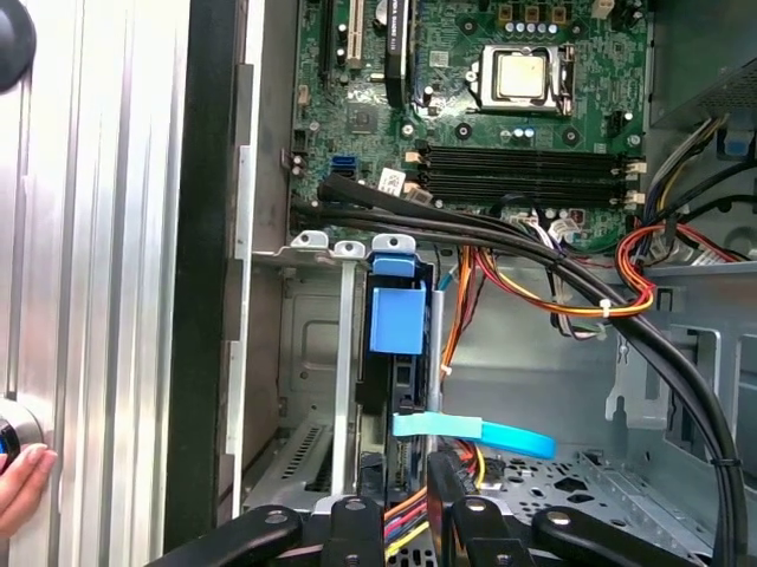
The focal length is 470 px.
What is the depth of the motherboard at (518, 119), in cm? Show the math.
Actual span ≈ 24.5 cm
Edge pixels: (295, 108), (643, 126)
Span in the image = √((643 - 295)² + (126 - 108)²) = 348 px
Distance from the camera = focal length · actual span / span in the image = 470 · 24.5 / 348 = 33.1 cm
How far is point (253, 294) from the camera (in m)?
0.27
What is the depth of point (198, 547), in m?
0.09
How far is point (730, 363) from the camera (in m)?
0.23
